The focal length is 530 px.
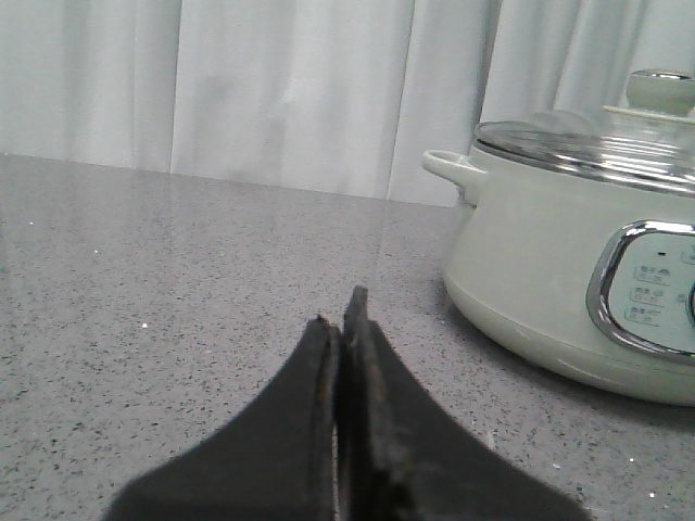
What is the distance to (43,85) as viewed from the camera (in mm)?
732

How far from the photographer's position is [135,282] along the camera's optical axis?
0.408 m

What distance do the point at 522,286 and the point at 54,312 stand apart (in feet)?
0.984

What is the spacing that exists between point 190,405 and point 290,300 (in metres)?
0.147

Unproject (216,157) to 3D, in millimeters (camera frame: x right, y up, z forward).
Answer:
(-190, 113, 768)

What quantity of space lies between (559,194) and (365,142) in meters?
0.482

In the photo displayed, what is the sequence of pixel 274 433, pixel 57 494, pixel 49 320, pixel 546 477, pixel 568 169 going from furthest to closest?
pixel 49 320 → pixel 568 169 → pixel 546 477 → pixel 57 494 → pixel 274 433

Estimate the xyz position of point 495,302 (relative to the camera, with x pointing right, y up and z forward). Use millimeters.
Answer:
(94, -42, 341)

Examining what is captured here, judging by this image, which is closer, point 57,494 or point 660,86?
point 57,494

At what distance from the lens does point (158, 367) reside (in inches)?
11.93

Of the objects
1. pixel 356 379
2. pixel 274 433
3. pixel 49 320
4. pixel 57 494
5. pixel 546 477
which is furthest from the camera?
pixel 49 320

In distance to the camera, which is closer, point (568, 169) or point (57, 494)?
point (57, 494)

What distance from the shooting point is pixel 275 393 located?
8.6 cm

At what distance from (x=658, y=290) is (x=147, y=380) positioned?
0.902 feet

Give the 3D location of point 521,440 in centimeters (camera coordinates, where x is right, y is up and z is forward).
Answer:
(9.0, -10.6, 27.8)

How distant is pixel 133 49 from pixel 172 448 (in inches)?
24.45

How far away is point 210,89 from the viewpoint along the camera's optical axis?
73.4 cm

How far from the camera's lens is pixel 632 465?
269 mm

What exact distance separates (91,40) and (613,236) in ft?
2.277

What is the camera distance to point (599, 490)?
0.819ft

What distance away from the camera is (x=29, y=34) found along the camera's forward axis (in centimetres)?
70.9

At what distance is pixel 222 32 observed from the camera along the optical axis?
710 mm
